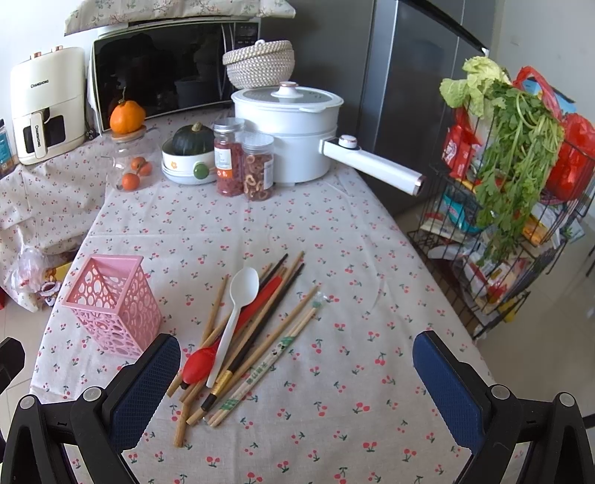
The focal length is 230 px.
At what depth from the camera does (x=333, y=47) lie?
64.8 centimetres

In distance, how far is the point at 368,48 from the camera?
1.878 ft

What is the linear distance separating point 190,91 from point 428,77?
73.2 cm

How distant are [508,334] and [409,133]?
2.512ft

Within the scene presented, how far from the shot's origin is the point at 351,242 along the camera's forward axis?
462 millimetres

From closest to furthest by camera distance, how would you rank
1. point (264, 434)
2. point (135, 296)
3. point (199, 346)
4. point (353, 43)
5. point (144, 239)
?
point (264, 434)
point (135, 296)
point (199, 346)
point (144, 239)
point (353, 43)

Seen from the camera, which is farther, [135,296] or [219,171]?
[219,171]

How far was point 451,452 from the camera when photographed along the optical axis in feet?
0.65

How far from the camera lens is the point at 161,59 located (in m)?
0.50

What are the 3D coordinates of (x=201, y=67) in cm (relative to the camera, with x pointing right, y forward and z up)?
(-26.2, 59.0, 49.3)

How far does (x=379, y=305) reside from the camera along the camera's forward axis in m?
0.36

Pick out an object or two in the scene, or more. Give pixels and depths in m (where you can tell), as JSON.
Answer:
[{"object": "glass jar", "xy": [130, 160]}, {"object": "white electric pot", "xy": [288, 130], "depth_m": 0.486}, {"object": "white spoon", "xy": [236, 309], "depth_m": 0.318}, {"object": "red spoon", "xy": [208, 357], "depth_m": 0.266}, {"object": "squash", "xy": [193, 141], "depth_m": 0.525}]

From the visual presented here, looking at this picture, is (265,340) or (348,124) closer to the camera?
(265,340)

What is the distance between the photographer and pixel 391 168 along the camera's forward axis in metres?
0.46

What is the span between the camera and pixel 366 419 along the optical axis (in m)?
0.24

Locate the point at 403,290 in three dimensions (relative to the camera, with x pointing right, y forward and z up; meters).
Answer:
(0.155, 0.382, -0.059)

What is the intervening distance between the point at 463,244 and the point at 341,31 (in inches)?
25.95

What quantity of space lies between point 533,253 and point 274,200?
50.4cm
